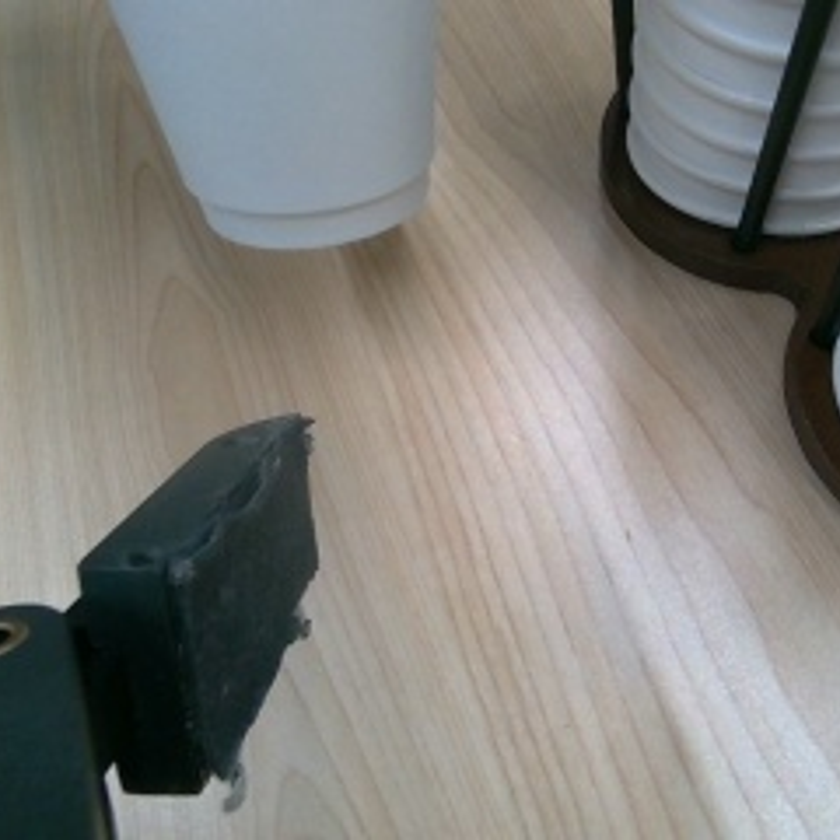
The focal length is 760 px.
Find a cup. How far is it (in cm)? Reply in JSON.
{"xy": [292, 82], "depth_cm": 16.6}
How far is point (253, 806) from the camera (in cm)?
16.8
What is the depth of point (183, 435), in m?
0.22
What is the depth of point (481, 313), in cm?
22.9
